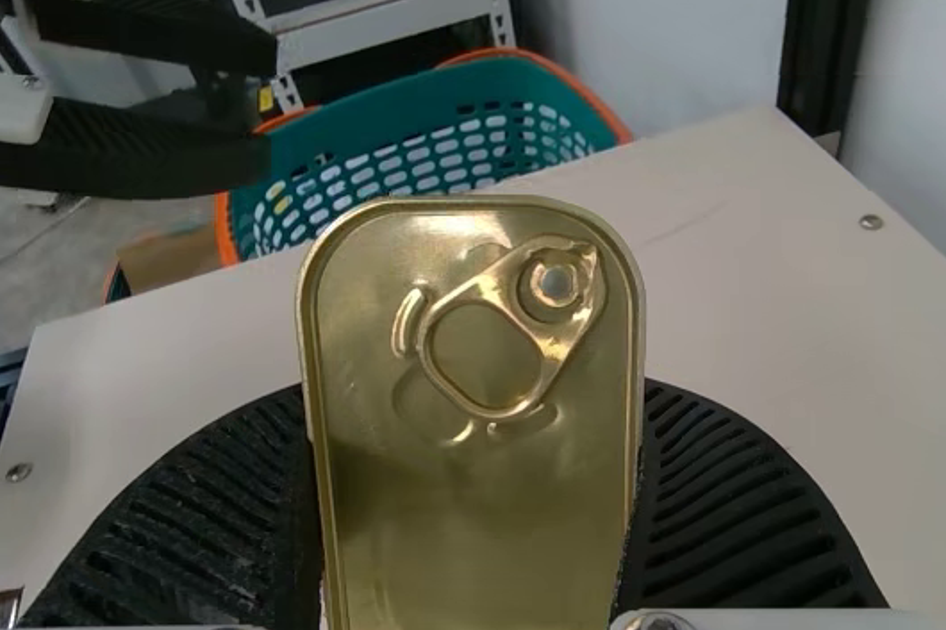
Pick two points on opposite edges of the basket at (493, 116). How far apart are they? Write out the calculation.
Real size ≈ 37.6 cm
Edge pixels: (216, 201), (583, 87)
Apparent size = √((583 - 216)² + (201 - 87)²) = 384 px
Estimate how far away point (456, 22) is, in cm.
109.3
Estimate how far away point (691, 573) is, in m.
0.08
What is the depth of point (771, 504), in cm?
8.8
